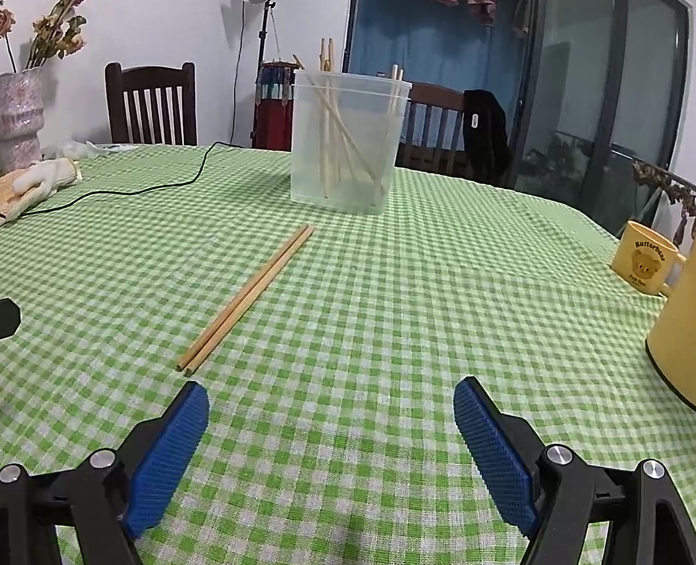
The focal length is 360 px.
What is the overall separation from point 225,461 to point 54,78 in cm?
107.0

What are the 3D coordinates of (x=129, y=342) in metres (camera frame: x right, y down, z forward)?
(-0.141, 0.039, 0.204)

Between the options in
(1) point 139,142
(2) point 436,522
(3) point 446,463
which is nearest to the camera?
(2) point 436,522

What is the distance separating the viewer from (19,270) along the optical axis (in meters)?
0.24

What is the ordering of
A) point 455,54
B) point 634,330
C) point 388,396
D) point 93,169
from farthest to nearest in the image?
point 455,54
point 93,169
point 634,330
point 388,396

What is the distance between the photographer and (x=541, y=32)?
154.0cm

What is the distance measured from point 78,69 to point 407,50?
2754 mm

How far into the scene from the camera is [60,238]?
12.11 inches

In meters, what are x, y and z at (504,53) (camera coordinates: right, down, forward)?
(1.361, -1.957, 2.473)

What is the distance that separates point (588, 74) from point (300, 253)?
2.38 metres

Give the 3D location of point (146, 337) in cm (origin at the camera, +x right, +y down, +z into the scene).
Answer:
(-13.1, 3.6, 21.1)

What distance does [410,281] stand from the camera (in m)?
0.32

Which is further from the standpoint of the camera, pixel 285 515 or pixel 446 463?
pixel 446 463

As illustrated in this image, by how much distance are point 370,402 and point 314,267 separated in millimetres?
155

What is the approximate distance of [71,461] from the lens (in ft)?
0.40

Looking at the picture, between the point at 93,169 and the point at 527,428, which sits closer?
the point at 527,428

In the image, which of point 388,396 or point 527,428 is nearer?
point 527,428

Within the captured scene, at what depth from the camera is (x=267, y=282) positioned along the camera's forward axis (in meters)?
0.28

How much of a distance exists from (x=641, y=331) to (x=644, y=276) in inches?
5.38

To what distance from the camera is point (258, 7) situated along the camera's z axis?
57.25 inches

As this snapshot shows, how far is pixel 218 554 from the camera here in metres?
0.11

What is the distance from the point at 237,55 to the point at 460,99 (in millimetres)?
1214

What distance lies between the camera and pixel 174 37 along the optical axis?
110.2cm
